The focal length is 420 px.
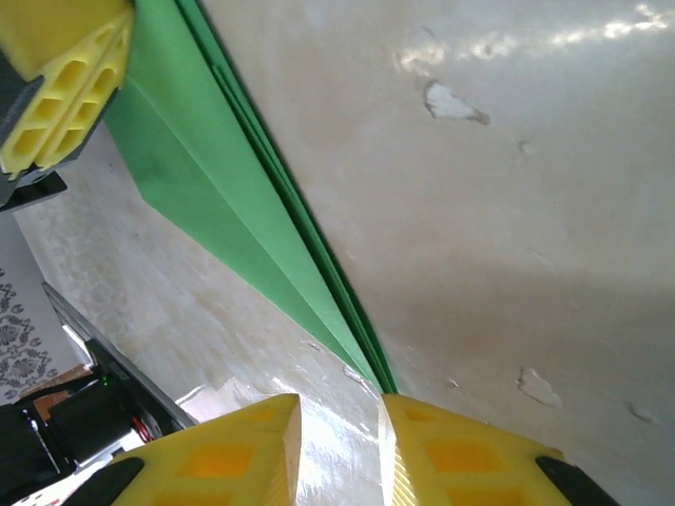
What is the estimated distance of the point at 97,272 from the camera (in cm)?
31.0

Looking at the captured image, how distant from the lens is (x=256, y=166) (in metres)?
0.11

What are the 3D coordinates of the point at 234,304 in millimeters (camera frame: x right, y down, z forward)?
(-40, 18, 160)

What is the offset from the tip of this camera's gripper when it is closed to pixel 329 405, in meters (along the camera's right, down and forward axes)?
(-0.003, 0.014, 0.046)

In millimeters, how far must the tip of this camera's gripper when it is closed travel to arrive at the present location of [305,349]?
44

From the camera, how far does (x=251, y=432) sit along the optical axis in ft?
0.24

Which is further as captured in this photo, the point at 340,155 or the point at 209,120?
the point at 209,120

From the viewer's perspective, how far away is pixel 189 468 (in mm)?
65

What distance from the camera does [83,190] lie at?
246 mm

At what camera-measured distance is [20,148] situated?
11.2 cm

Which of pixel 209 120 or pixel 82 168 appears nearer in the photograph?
pixel 209 120

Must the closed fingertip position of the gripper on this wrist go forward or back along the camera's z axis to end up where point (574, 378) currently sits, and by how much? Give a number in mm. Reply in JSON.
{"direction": "back", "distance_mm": 21}

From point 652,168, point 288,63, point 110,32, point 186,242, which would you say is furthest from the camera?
point 186,242

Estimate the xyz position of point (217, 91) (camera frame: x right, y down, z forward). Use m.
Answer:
(-0.031, -0.043, 0.108)

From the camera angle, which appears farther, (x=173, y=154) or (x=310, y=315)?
(x=173, y=154)

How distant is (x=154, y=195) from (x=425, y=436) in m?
0.14

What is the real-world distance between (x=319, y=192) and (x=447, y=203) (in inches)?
1.35

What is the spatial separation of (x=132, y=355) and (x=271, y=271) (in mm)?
276

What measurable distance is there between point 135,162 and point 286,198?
96 mm

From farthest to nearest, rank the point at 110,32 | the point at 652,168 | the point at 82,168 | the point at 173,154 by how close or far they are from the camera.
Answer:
1. the point at 82,168
2. the point at 173,154
3. the point at 110,32
4. the point at 652,168

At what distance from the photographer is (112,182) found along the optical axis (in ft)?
0.67

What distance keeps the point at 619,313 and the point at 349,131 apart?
0.06 m

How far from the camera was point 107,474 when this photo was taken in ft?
0.20

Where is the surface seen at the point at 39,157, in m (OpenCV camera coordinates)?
(-0.091, -0.030, 0.125)

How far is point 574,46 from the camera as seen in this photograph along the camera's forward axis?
5.3 centimetres

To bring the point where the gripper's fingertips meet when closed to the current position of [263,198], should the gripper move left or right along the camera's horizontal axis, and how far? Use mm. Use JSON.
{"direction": "left", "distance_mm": 21}
